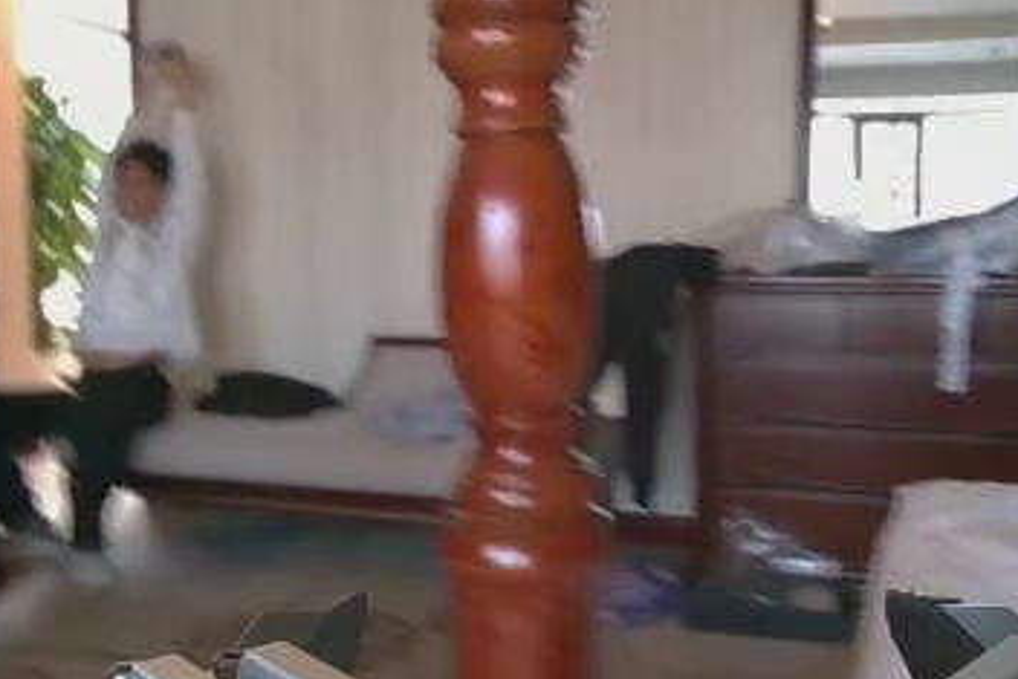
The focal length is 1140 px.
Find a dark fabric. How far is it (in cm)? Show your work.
Pixel: (247, 394)
Edge pixels: (214, 389), (337, 404)
Apparent span = sqrt((337 - 214)^2 + (404 - 389)^2) = 124 px
Physical span: about 41.6 cm
Depth = focal length * physical span / apparent span = 1140 * 41.6 / 124 = 382.5 cm
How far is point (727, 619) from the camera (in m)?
2.917
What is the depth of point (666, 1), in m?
3.575
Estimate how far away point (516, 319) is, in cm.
54.0
